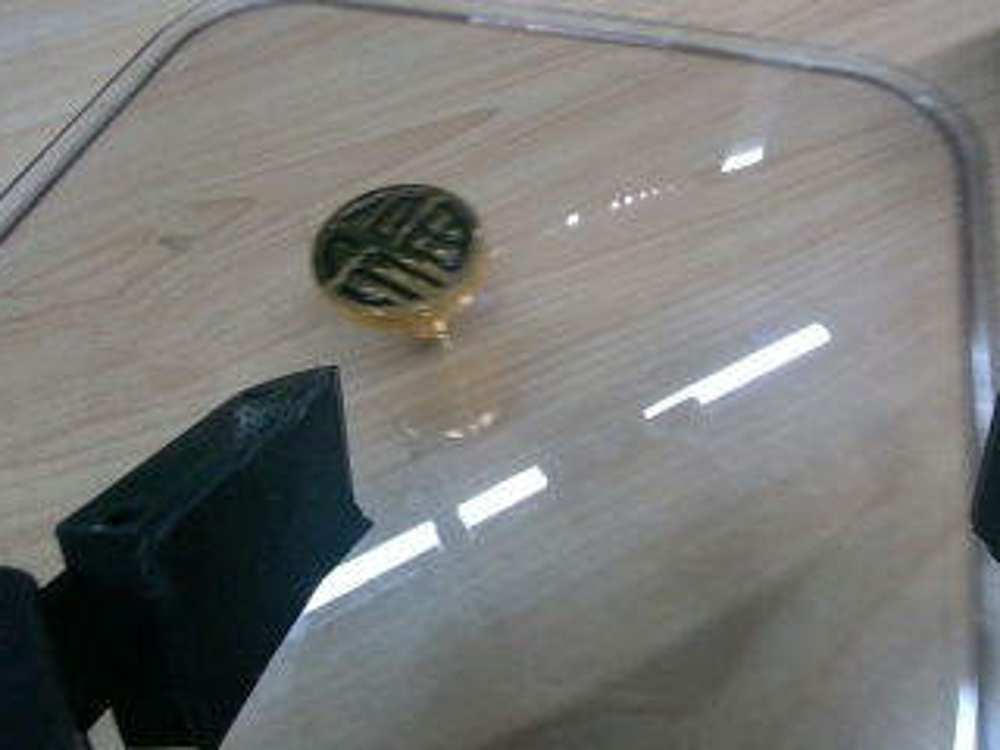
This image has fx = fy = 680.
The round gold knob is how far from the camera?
0.126 m
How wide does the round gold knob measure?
0.032 m
